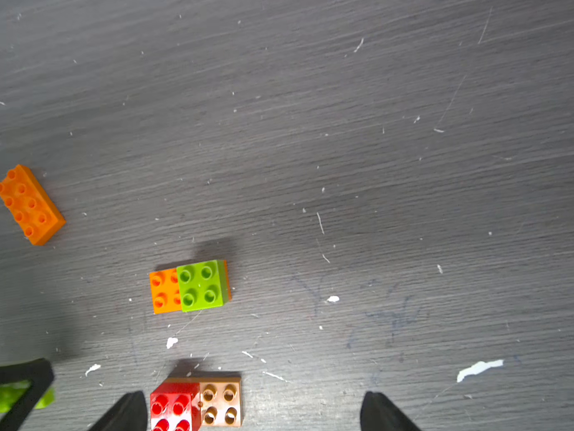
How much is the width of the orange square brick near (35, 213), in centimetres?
3.4 centimetres.
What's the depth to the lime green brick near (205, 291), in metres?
0.199 metres.
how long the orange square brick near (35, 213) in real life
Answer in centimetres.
6.5 centimetres.
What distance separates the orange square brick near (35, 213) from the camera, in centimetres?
24.5 centimetres.
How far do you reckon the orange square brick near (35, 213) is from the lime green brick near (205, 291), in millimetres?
174 millimetres.
